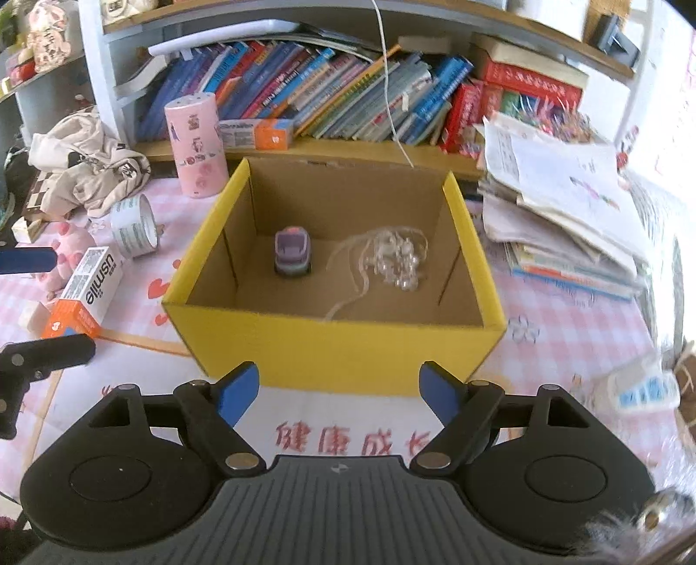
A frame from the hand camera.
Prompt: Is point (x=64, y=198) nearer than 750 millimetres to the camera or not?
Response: Yep

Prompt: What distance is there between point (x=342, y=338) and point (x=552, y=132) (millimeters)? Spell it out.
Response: Five hundred twenty-three millimetres

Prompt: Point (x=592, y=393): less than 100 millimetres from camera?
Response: Nope

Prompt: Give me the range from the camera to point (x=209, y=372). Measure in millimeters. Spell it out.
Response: Two hundred eighty-one millimetres

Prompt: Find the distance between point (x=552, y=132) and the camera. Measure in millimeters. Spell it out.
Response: Four hundred twenty-two millimetres

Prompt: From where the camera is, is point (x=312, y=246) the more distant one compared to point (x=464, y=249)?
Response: Yep

